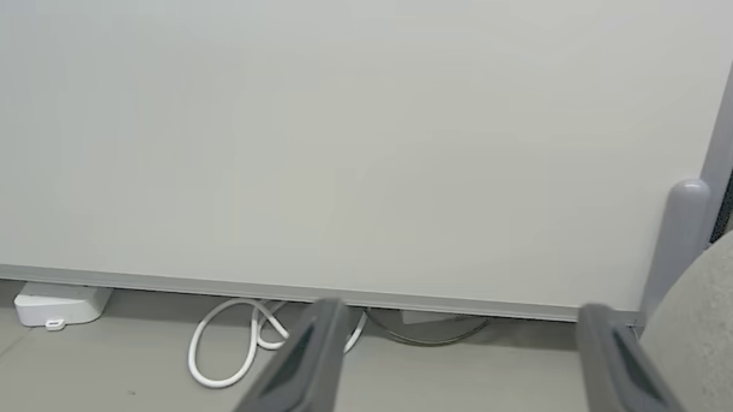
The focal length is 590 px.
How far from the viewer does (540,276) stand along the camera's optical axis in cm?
61.9

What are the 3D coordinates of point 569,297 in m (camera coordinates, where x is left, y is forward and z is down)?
(-0.223, 0.623, 0.100)

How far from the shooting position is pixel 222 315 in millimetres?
774

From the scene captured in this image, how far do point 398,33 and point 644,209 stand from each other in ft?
0.955

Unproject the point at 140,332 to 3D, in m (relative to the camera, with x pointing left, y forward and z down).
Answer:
(0.275, 0.757, 0.157)

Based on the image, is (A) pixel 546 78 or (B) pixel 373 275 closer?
(A) pixel 546 78

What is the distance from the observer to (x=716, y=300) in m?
0.257

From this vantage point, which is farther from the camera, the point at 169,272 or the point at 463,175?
the point at 169,272

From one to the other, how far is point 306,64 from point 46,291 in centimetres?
46.1

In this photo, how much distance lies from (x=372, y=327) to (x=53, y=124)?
39.9 centimetres

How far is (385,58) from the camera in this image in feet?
1.816

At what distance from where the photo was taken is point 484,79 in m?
0.542

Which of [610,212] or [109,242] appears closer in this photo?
[610,212]

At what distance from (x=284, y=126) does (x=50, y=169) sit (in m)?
0.266

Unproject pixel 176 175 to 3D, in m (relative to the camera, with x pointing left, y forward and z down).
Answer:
(0.193, 0.656, -0.028)

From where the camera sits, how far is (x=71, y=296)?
2.543ft

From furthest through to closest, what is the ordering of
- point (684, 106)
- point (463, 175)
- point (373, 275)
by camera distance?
point (373, 275) → point (463, 175) → point (684, 106)

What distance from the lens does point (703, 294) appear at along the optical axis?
27.3cm

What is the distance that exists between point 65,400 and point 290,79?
0.415 meters

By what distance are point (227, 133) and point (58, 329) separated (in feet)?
1.178

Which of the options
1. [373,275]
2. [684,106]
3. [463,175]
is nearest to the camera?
[684,106]

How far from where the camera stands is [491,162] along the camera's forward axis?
0.576 metres

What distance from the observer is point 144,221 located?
2.263 feet
